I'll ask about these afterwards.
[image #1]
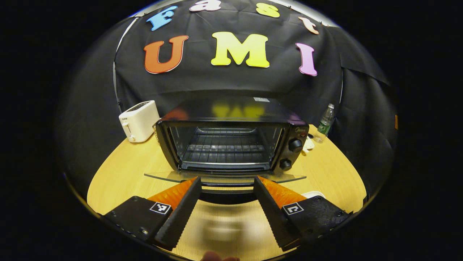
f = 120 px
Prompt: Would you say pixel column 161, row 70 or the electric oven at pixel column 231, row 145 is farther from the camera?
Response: pixel column 161, row 70

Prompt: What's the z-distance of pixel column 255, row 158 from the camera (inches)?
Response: 11.3

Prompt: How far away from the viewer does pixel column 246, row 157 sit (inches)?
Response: 11.5

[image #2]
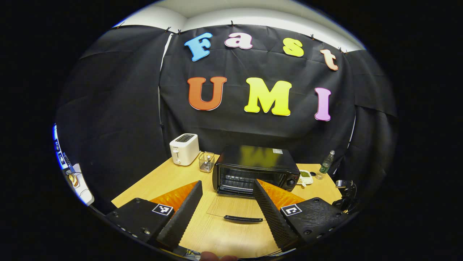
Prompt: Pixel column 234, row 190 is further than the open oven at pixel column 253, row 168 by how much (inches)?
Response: 2.3

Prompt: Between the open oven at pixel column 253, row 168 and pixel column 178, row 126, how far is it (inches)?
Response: 29.4

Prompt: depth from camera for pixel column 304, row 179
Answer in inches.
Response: 18.1

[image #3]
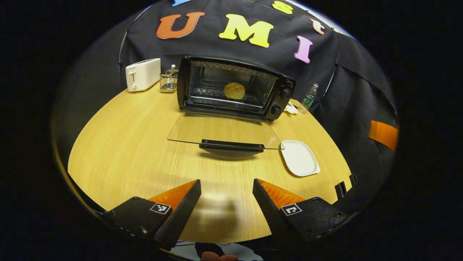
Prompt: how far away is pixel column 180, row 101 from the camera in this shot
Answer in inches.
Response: 11.6

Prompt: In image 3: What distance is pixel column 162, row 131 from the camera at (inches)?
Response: 10.0

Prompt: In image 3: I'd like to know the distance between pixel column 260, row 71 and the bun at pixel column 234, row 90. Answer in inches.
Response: 4.1

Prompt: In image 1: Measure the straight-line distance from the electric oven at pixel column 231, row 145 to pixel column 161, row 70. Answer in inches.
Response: 24.2

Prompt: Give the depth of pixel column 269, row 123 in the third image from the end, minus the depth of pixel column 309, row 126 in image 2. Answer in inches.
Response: -20.0

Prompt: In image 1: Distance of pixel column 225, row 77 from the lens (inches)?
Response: 21.4

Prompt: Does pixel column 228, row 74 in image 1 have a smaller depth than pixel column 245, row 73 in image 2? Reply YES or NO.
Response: YES

